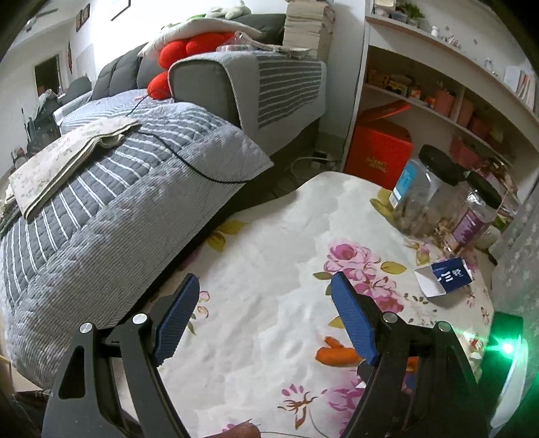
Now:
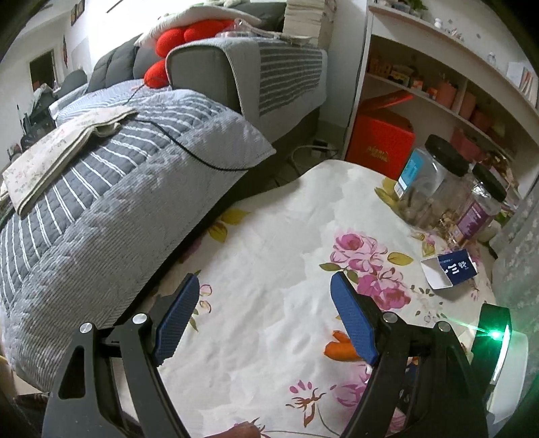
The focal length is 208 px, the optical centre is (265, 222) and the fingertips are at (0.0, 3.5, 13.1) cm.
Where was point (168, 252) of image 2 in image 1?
[168, 260]
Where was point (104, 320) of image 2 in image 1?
[106, 322]
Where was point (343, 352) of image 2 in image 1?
[335, 357]
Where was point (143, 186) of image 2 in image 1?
[145, 197]
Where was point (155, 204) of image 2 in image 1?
[157, 214]
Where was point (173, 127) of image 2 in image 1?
[174, 140]
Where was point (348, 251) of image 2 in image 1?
[342, 260]
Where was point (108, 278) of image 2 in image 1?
[111, 282]
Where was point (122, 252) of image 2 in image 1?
[125, 258]
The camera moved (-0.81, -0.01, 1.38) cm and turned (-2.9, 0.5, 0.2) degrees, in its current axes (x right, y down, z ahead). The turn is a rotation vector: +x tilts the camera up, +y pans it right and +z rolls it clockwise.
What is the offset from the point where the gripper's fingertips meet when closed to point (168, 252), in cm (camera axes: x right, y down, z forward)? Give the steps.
In image 1: (168, 260)
Lens distortion: small
With the camera's turn undone = (168, 260) rotated by (2.9, -0.5, -0.2) degrees = (167, 250)
Shift in y = 250 - 252 = -2 px, too small to triangulate
Depth ~ 24.5 cm
Right of the camera ~ -12.5 cm
Down from the camera ~ 3.8 cm
From the fingertips = (right, down, depth) - fingertips = (-12.5, 3.8, 24.5) - (0.0, 3.5, 13.1) = (-12.5, 0.3, 11.4) cm
Is that point where the fingertips would close? no
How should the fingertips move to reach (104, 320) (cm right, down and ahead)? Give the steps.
In image 1: (106, 322)
Lens distortion: too large to triangulate
Depth ~ 16.4 cm
Right of the camera ~ -18.4 cm
Down from the camera ~ 11.2 cm
From the fingertips = (right, down, depth) - fingertips = (-18.4, 11.2, 16.4) - (0.0, 3.5, 13.1) = (-18.4, 7.7, 3.3) cm
Is that point where the fingertips would close? no
